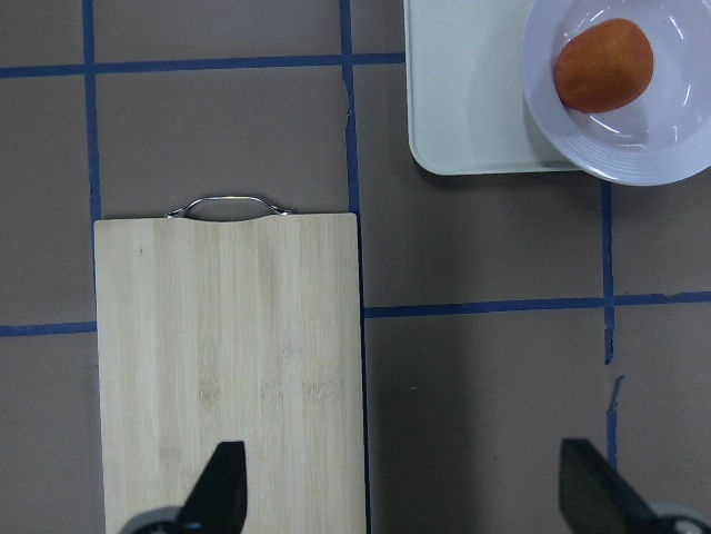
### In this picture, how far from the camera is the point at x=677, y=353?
494 mm

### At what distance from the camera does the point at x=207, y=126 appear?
480 mm

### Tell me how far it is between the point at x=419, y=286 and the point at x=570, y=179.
177 mm

